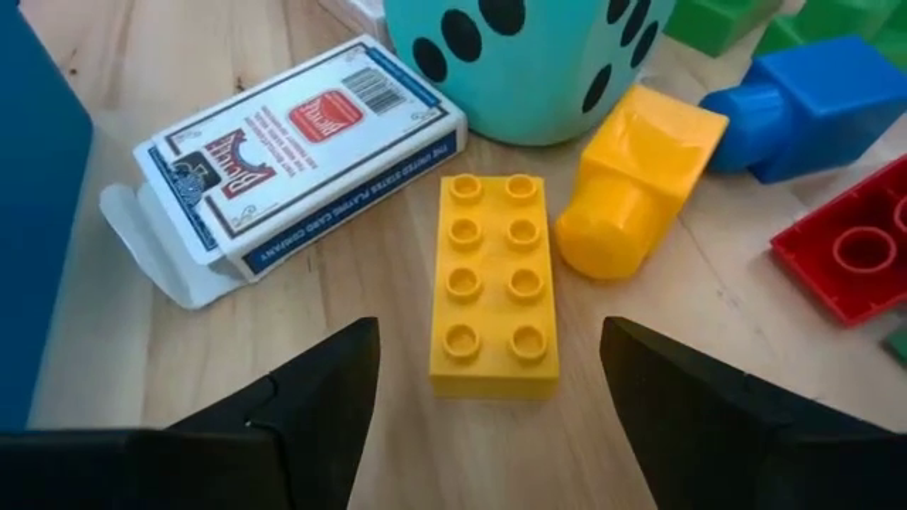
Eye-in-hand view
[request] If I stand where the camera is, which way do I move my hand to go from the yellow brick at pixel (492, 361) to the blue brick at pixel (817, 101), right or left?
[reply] right
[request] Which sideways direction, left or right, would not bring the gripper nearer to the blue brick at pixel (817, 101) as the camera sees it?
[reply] left
